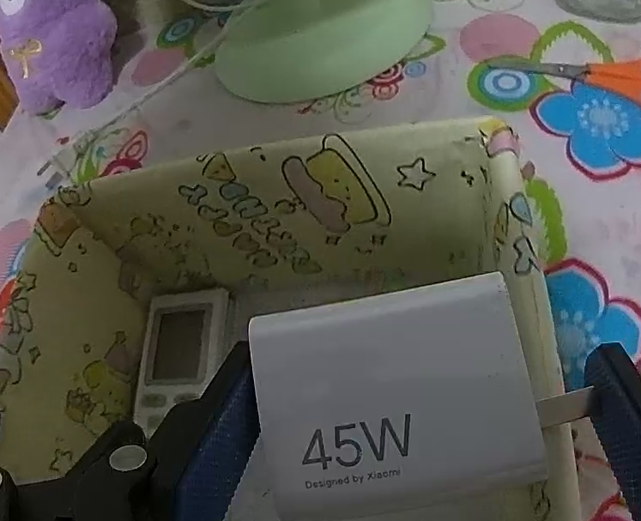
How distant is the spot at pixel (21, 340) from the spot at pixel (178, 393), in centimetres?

Best guess: 7.4 cm.

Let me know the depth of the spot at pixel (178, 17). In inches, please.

About 18.6 in from the camera.

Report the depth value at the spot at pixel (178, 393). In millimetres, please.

Maybe 227 mm.

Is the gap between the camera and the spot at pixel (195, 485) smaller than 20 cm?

yes

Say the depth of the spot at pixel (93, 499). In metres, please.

Looks like 0.070 m.

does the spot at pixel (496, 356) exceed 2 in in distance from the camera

yes

